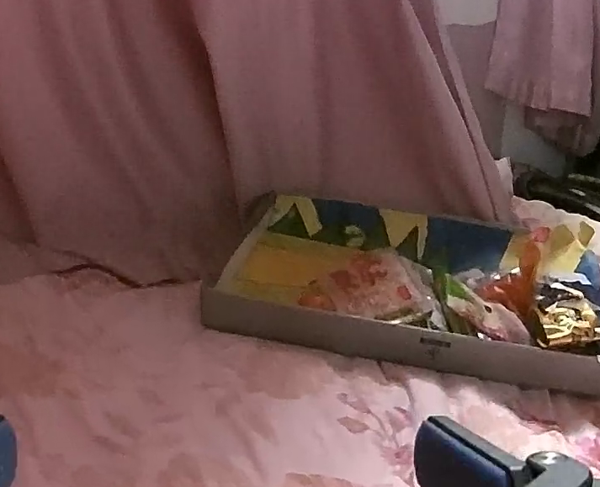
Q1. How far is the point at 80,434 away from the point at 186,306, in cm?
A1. Around 19.6 cm, point to point.

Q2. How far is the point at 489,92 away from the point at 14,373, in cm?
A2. Around 81.3 cm, point to point.

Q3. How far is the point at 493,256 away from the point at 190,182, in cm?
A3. Around 33.1 cm, point to point.

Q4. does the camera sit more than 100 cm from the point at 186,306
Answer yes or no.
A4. No

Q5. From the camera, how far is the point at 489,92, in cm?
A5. 93.2 cm or so.

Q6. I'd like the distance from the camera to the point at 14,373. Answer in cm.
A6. 35.6 cm.

